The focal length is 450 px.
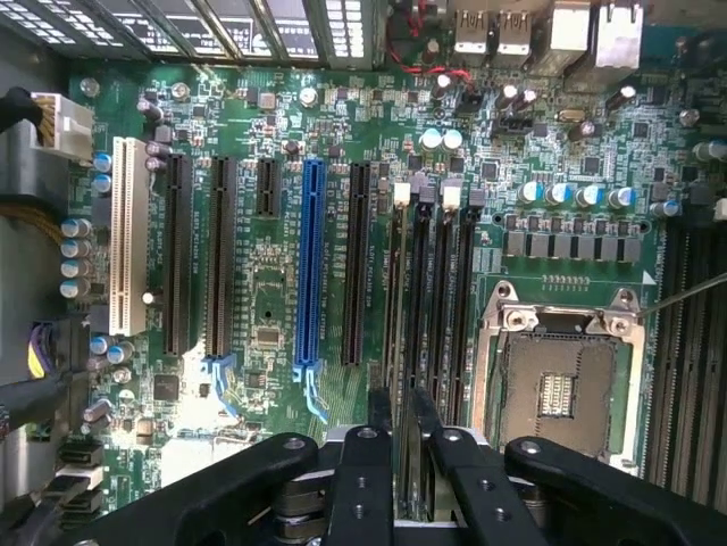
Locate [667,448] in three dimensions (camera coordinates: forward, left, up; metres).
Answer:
(0.205, -0.142, -0.079)

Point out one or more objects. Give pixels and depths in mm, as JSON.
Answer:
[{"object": "processor socket", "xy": [562, 381], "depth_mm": 203}]

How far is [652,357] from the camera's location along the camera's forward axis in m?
0.203

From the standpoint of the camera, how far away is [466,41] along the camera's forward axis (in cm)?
18.0

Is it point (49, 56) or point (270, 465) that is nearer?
point (270, 465)

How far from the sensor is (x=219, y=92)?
0.653 feet

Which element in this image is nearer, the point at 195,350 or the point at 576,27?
the point at 576,27

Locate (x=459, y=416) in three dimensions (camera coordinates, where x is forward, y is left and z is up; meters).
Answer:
(0.203, -0.044, -0.063)

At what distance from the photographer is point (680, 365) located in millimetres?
202

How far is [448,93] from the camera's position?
19.7 cm

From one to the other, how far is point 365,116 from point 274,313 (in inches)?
3.83

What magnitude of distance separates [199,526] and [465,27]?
190 mm

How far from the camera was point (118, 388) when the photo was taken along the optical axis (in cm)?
20.8

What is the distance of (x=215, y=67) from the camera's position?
0.650ft

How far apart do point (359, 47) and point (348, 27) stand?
0.015 metres

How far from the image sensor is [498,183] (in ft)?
0.654

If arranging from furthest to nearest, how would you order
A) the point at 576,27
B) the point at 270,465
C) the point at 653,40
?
the point at 653,40, the point at 576,27, the point at 270,465

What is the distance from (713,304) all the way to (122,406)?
0.905 feet
